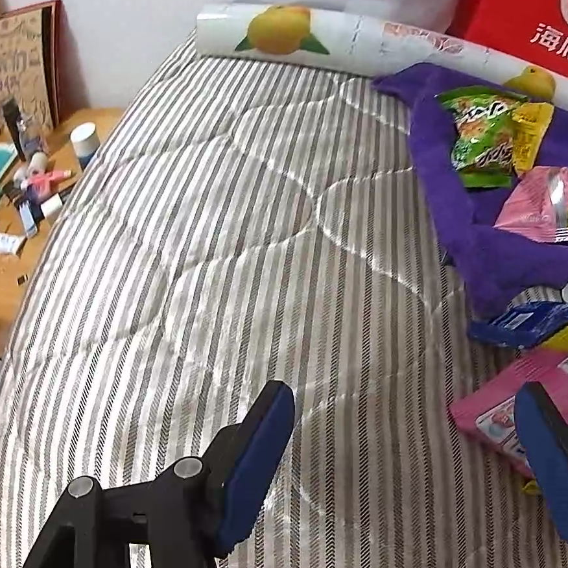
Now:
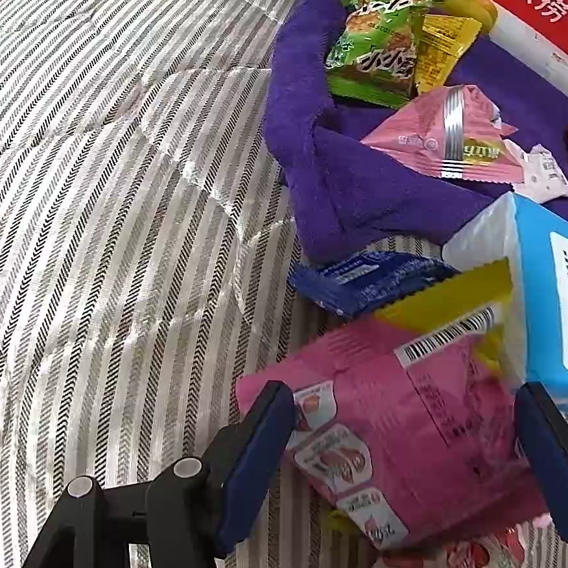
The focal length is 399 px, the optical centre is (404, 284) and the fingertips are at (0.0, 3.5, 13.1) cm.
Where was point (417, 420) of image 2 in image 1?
out of view
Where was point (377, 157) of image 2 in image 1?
[513, 237]
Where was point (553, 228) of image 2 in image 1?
out of view
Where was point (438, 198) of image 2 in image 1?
[558, 258]
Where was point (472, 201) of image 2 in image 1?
out of view
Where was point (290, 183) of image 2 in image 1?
[458, 265]
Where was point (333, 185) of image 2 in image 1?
[489, 262]
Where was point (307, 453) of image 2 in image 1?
[512, 442]
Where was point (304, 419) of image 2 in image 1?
[511, 418]
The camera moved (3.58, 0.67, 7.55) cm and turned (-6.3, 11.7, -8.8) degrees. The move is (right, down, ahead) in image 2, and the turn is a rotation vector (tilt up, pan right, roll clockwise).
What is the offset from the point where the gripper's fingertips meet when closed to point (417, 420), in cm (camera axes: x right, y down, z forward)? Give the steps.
Same point in image 1: out of view, so can't triangulate
Depth by eye ≈ 10.5 cm
Right of the camera = (x − centre x) × depth / focal length = (417 − 404) × 10.5 / 399 = 0.3 cm
Down from the camera = (y − centre y) × depth / focal length = (420 − 284) × 10.5 / 399 = 3.6 cm
Offset = (right, down, depth) − fingertips = (0.3, 3.6, 10.5) − (0.0, 3.5, 13.1) = (0.3, 0.1, -2.6) cm
Between the fingers? maybe
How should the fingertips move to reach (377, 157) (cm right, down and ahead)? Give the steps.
Same point in image 1: (513, 237)
Lens distortion: too large to triangulate
Depth by eye ≈ 16.0 cm
Right of the camera ≈ -1.2 cm
Down from the camera ≈ -5.3 cm
Offset = (right, down, depth) − fingertips = (-1.2, -5.3, 16.0) − (0.0, 3.5, 13.1) = (-1.2, -8.8, 2.9) cm
Between the fingers? no
